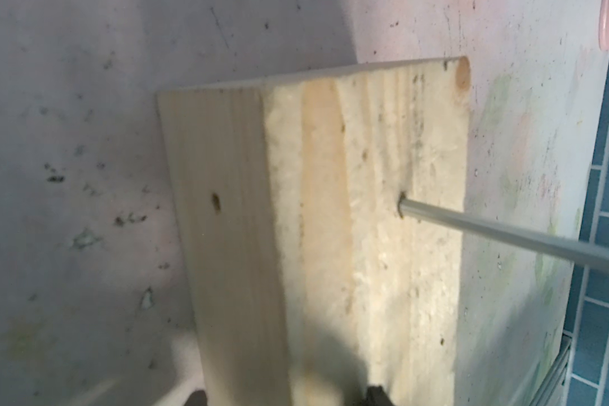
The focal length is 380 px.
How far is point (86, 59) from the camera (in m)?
0.077
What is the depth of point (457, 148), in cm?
11.0
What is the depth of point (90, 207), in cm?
8.1
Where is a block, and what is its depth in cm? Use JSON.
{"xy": [317, 228], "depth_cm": 7.5}
